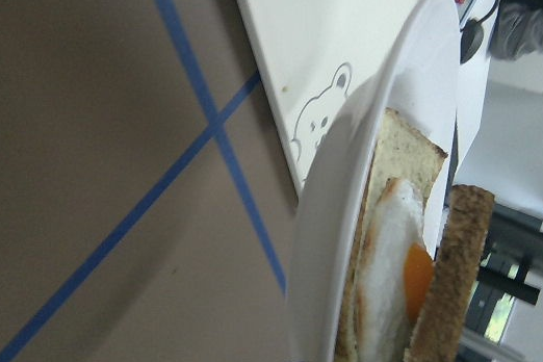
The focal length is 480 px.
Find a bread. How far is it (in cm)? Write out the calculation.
Pixel: (436, 336)
Endpoints: (432, 281), (469, 292)
Span in pixels = √((469 - 432)² + (292 - 281)²) = 39 px
True span ≈ 1.2 cm
Depth = focal length × true span / span in pixels = 480 × 1.2 / 39 = 14.8 cm
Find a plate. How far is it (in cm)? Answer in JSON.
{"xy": [415, 81], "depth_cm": 25.1}
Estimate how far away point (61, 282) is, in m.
0.243
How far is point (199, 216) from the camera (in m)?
0.322
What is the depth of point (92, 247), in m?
0.253
